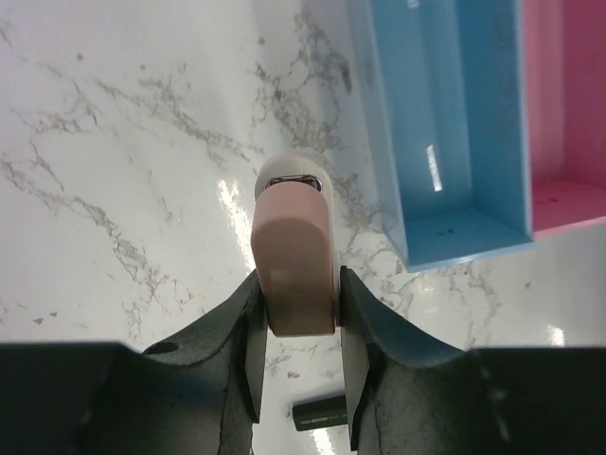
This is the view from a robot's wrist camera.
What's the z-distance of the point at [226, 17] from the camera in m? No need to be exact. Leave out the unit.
0.24
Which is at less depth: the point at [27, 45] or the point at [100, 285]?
point at [27, 45]
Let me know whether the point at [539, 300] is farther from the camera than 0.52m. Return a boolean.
False
